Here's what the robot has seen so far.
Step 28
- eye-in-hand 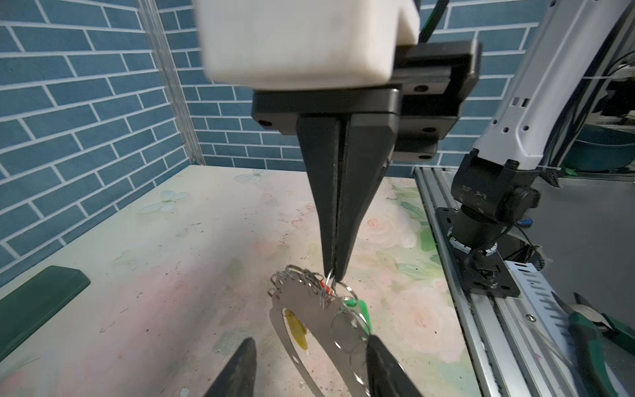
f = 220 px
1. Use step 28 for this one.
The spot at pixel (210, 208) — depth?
about 53.5 centimeters
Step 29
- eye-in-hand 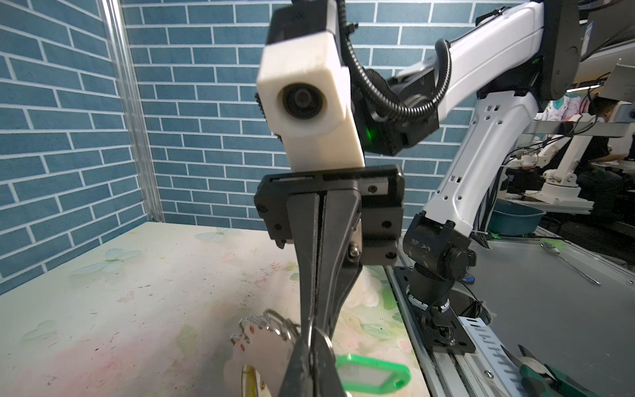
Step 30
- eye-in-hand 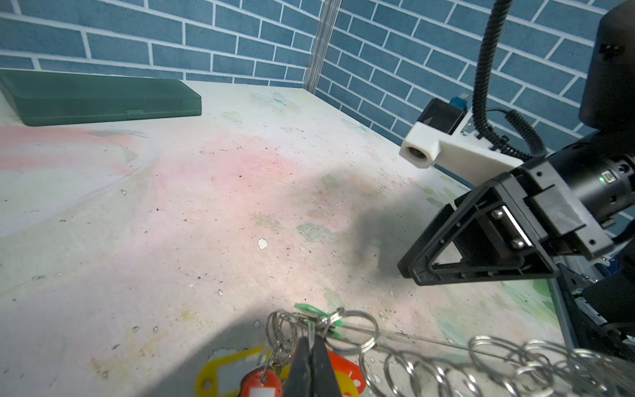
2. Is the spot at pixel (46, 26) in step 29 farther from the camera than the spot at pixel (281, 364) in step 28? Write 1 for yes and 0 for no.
1
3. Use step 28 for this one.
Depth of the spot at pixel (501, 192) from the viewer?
about 28.4 centimeters
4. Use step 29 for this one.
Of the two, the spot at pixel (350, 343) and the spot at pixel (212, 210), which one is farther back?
the spot at pixel (212, 210)
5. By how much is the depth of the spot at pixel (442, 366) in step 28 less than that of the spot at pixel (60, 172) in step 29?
24.5 centimeters
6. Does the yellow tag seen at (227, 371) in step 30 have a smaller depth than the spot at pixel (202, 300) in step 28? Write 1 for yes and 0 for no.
1
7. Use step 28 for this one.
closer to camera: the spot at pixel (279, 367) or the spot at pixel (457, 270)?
the spot at pixel (279, 367)
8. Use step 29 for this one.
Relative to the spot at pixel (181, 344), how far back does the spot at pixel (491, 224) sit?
about 36.8 centimeters
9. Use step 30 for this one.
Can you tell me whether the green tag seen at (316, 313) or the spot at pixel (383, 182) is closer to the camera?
the green tag seen at (316, 313)
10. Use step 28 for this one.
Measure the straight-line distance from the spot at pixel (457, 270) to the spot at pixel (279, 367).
about 29.5 centimeters
